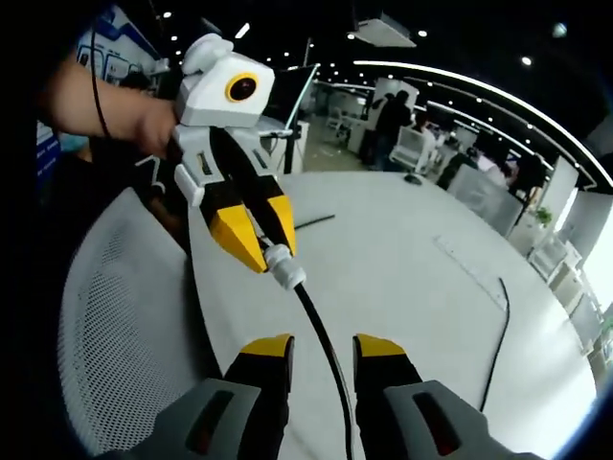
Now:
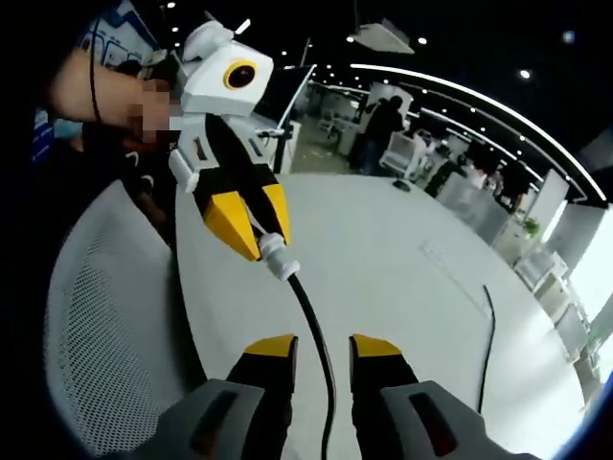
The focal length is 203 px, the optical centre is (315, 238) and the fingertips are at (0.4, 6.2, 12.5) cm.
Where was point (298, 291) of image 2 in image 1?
[304, 299]
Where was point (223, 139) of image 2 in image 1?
[227, 152]
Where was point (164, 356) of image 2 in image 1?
[180, 354]
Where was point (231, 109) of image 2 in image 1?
[234, 121]
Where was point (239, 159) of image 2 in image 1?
[244, 172]
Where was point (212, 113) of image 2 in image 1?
[215, 126]
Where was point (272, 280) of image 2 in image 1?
[280, 288]
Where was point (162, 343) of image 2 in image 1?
[177, 340]
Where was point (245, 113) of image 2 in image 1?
[249, 124]
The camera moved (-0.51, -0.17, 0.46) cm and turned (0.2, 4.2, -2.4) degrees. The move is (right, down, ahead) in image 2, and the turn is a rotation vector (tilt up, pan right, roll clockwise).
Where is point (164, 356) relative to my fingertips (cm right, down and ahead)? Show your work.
Match in image 1: (180, 354)
Lens distortion: too large to triangulate
Depth ~ 16.4 cm
Right of the camera ~ -18.4 cm
Down from the camera ~ 14.4 cm
Offset = (right, down, depth) - fingertips = (-18.4, 14.4, 16.4) - (0.4, 6.2, 12.5) = (-18.8, 8.2, 3.9) cm
Would closing now pinch that exact spot? no
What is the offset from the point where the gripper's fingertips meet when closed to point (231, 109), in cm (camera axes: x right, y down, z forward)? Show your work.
Match in image 1: (234, 121)
Lens distortion: too large to triangulate
Depth ~ 14.4 cm
Right of the camera ~ -7.5 cm
Down from the camera ~ -11.5 cm
Offset = (right, down, depth) - fingertips = (-7.5, -11.5, 14.4) - (0.4, 6.2, 12.5) = (-7.9, -17.7, 1.9) cm
Would closing now pinch that exact spot? no
